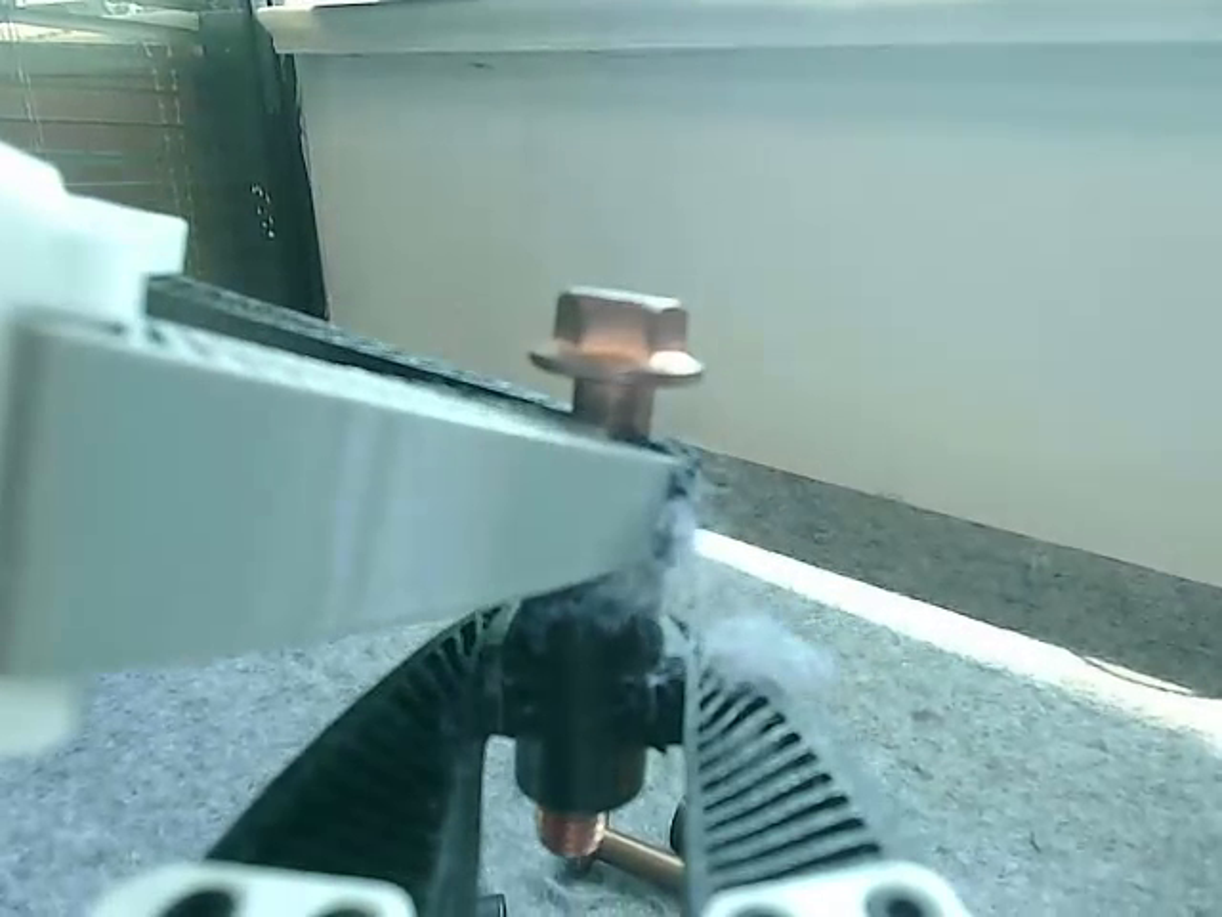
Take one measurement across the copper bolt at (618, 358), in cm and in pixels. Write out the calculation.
Actual span ≈ 1.7 cm
Edges: (588, 420), (649, 297)
Apparent span = √((649 − 588)² + (420 − 297)²) = 137 px
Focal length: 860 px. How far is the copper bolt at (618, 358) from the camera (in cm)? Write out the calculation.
Distance = focal length × actual span / apparent span = 860 × 1.7 / 137 = 10.7 cm
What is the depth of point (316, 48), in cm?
64.7
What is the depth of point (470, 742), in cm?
10.3
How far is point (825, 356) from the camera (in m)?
0.513
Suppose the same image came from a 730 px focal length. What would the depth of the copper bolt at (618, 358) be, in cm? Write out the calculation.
Distance = focal length × actual span / apparent span = 730 × 1.7 / 137 = 9.1 cm
